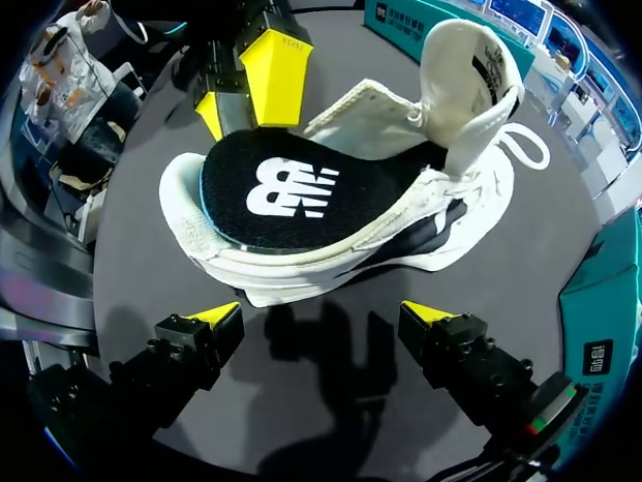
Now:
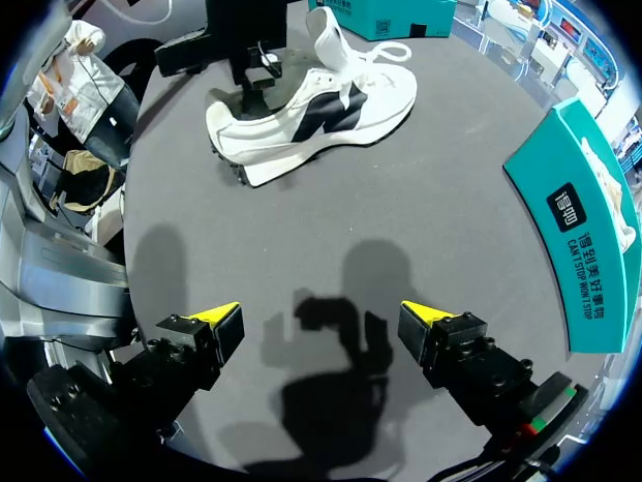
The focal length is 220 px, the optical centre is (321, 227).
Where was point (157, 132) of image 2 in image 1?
[148, 148]
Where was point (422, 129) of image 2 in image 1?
[499, 245]
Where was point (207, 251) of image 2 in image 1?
hidden
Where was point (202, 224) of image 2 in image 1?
hidden
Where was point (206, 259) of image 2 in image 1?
hidden
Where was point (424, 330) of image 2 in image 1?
on the gripper
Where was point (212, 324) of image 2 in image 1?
on the gripper
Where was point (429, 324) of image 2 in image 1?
on the gripper
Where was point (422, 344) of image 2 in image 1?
on the gripper
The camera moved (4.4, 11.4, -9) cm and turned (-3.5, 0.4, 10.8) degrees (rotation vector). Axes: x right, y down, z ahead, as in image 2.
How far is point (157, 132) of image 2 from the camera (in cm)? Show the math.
Same point in image 1: (148, 148)
Lens distortion: too large to triangulate
Depth ≈ 34.3 cm
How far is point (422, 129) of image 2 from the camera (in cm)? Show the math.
Same point in image 1: (499, 245)
Lens distortion: too large to triangulate
Depth ≈ 27.1 cm
